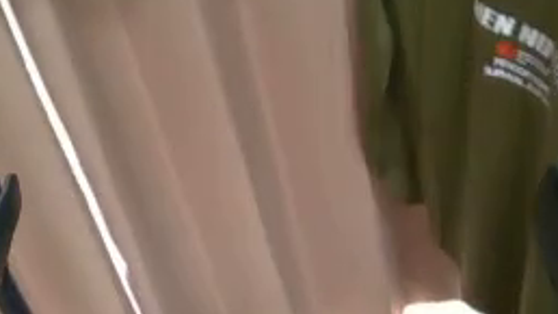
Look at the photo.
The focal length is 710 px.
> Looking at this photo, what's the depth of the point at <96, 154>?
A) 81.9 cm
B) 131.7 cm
A
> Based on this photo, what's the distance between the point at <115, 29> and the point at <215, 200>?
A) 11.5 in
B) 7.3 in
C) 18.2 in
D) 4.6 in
A
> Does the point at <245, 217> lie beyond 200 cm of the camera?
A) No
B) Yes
A
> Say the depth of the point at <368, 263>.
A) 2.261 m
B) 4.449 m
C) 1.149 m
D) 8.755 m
C
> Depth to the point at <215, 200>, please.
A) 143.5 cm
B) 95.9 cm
B
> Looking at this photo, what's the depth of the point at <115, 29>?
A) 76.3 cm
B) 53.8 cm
A
